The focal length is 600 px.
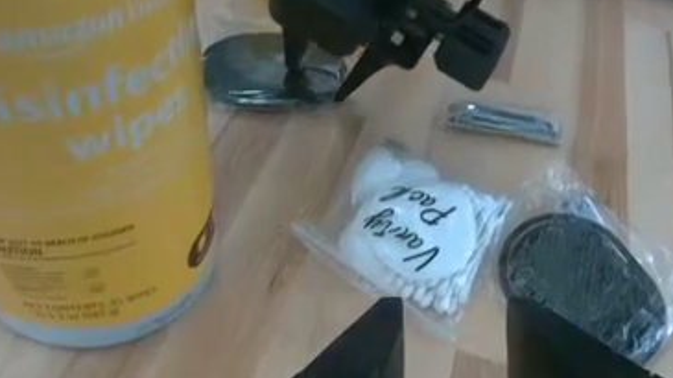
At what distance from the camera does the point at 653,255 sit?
32.9 cm

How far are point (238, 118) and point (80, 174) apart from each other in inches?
7.57

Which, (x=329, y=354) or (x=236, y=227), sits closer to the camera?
(x=329, y=354)

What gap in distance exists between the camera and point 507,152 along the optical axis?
0.384m

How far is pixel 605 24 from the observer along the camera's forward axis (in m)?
0.503

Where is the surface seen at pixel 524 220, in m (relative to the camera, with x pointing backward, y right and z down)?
(-0.342, 0.111, 0.018)

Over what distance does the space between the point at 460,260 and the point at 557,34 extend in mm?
276

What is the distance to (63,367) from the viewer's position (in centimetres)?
27.0

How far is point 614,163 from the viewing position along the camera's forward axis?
0.386 meters

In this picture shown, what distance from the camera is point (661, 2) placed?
0.539 meters

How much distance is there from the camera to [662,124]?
418mm

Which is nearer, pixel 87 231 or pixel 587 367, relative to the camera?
pixel 587 367

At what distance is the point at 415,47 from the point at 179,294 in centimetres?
18.6

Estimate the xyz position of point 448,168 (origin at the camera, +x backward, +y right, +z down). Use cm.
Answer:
(-36.9, 7.1, -1.3)

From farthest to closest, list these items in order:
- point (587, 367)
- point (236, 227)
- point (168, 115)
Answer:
point (236, 227) > point (168, 115) > point (587, 367)

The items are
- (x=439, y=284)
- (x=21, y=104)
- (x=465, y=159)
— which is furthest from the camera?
(x=465, y=159)

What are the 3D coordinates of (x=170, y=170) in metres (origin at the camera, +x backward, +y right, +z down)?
(-0.224, -0.059, -0.006)

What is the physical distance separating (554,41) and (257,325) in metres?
0.342

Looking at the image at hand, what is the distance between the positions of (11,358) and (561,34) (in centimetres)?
44.0

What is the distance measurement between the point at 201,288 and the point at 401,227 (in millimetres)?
102

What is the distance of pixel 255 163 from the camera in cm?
36.1

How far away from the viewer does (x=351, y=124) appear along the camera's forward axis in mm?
390

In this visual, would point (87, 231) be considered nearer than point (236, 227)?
Yes
